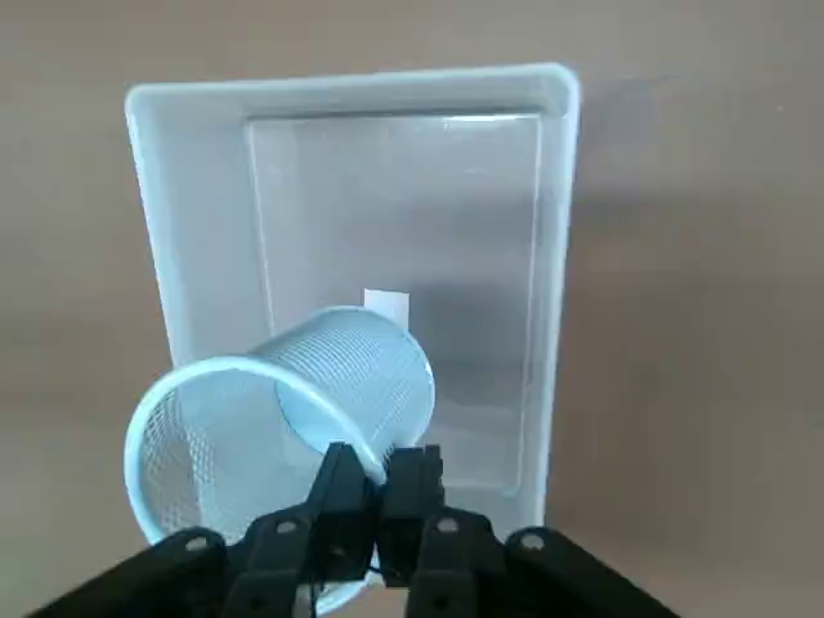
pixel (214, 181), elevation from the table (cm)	4
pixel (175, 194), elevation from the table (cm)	8
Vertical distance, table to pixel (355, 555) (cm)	27
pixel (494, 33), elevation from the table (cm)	0
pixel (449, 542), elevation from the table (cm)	28
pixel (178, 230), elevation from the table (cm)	8
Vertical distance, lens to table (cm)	35
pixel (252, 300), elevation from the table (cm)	2
